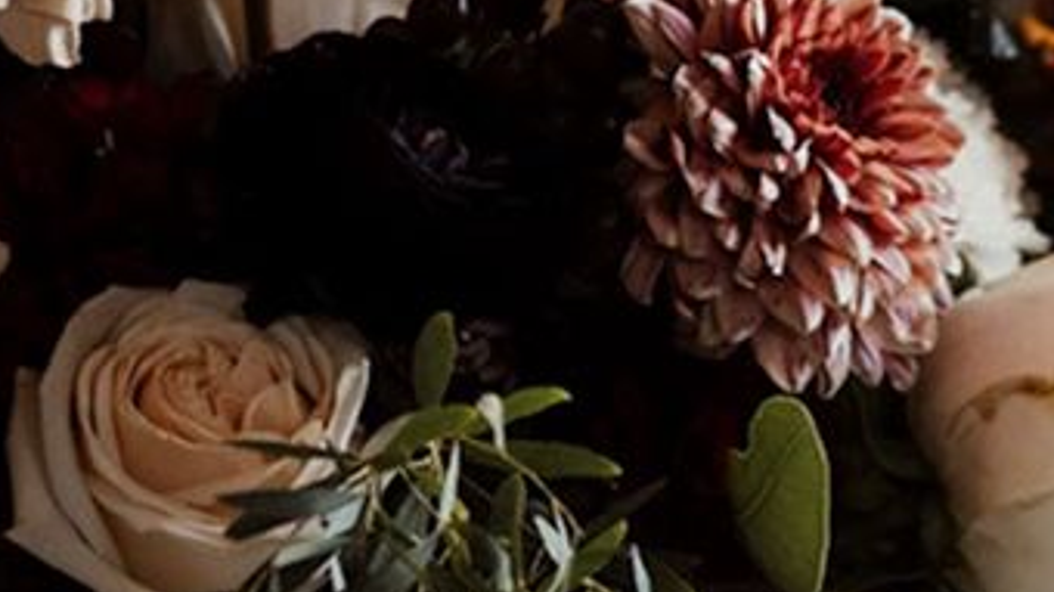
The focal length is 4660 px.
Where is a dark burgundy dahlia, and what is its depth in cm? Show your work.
Location: (429, 168)
Edges: (212, 249), (621, 94)
Apparent span = sqrt((621 - 212)**2 + (249 - 94)**2) = 437 px
True span ~ 6.9 cm
Distance from the camera = focal length * true span / apparent span = 4660 * 6.9 / 437 = 73.6 cm
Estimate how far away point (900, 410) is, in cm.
79.3
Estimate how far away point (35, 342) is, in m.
0.73
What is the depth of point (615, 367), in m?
0.75
